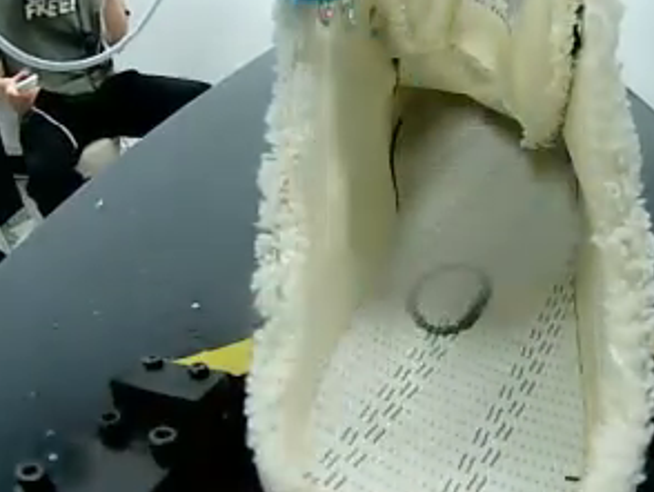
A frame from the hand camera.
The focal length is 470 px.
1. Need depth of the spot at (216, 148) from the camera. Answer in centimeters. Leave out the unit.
26.8
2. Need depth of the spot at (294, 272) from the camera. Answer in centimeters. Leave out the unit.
8.9
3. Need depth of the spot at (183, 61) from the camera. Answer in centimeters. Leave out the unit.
164.9
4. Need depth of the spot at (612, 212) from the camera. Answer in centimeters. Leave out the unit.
7.7
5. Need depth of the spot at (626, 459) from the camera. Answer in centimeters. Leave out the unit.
5.6
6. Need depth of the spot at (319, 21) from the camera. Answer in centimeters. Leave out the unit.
10.7
